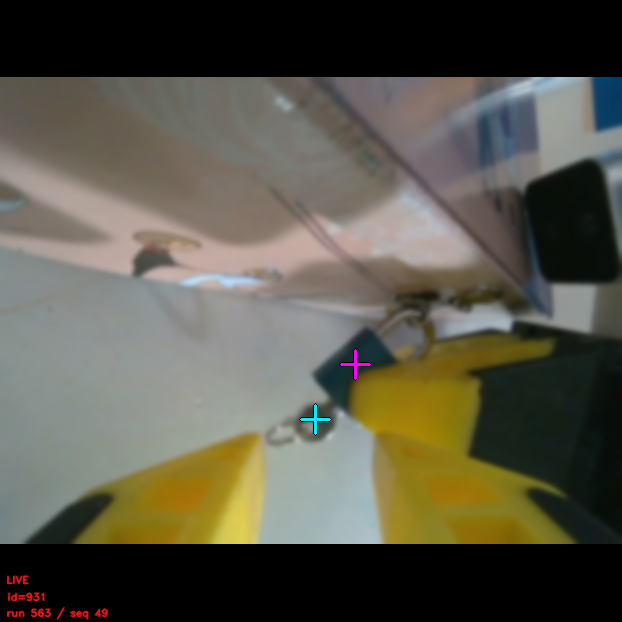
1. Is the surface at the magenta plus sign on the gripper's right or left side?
right
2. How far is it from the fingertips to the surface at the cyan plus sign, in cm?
3.6
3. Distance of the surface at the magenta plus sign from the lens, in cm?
12.6
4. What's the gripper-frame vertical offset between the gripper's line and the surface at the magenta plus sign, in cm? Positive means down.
-0.1
